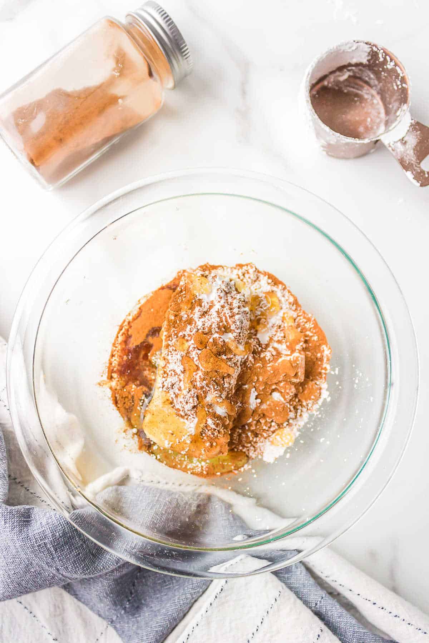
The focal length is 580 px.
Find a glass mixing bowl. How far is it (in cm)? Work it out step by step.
Location: (94, 426)
Opposite edges: (46, 253), (377, 494)
Size in the image = √((377 − 46)² + (494 − 253)²) = 409 px
Real size ≈ 22.5 cm
Distance = focal length × real size ÷ size in the image = 580 × 22.5 ÷ 409 = 31.9 cm
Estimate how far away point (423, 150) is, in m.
0.307
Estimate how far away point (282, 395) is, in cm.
30.6
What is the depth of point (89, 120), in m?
0.305
